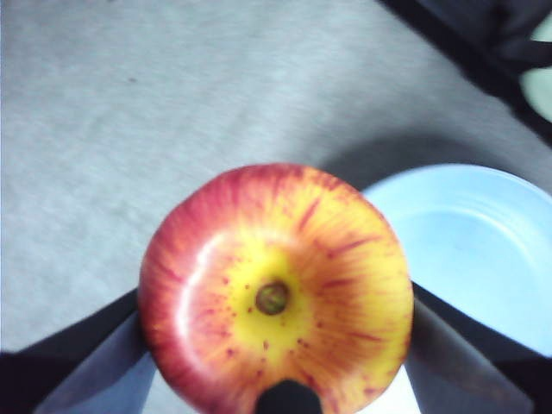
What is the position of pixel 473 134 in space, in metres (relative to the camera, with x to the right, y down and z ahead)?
(0.119, -0.045, 0.244)

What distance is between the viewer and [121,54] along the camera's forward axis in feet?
0.71

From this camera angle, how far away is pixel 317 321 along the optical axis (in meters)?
0.09

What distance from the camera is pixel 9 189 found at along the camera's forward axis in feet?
0.69

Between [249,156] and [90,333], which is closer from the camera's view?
[90,333]

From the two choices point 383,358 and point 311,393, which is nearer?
point 311,393

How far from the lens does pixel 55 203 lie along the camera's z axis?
212 millimetres

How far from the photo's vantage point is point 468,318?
0.10 meters

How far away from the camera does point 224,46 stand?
0.735 ft

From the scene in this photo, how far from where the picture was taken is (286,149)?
229mm

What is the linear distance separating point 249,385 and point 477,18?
240mm

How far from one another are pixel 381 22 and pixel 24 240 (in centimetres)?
23.8

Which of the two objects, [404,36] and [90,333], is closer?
[90,333]

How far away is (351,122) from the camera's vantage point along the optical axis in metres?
0.23

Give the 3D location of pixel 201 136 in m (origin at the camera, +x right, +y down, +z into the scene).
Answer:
(-0.047, -0.040, 0.222)

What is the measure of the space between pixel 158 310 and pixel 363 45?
0.20 metres

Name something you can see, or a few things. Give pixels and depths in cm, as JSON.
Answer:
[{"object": "blue plate", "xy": [483, 250], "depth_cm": 24.5}]

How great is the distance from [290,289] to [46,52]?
20.5 cm
